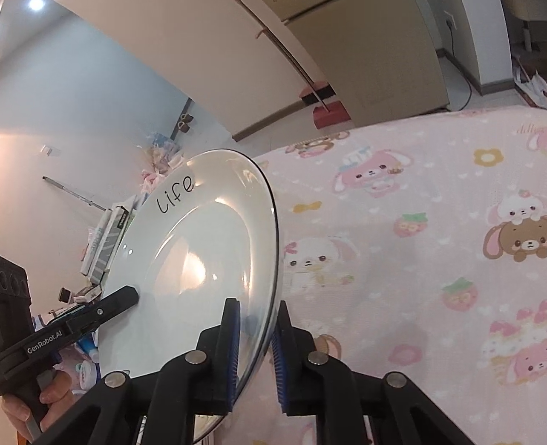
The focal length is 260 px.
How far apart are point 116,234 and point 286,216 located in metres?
0.402

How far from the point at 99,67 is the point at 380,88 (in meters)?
2.947

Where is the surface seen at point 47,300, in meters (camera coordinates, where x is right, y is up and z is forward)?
(-1.796, -0.599, 1.438)

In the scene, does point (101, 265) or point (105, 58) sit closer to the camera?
point (101, 265)

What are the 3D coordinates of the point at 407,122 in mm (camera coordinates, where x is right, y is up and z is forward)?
(161, 119, 267)

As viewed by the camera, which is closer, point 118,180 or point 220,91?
point 220,91

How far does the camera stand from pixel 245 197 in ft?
0.521

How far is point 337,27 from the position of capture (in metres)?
0.761

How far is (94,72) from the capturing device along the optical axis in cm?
207.1

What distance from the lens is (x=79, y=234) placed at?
181.0 cm

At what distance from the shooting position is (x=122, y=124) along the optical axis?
2.348m

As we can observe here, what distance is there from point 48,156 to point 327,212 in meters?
2.531

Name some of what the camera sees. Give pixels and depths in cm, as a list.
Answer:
- cloth (442, 275): 17.9 cm

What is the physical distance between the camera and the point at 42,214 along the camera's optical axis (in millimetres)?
1548

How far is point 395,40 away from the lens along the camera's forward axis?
0.758 metres

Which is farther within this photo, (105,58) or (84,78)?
(105,58)

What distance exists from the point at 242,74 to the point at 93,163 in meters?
1.678

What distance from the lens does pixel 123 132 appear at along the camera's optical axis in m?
2.352
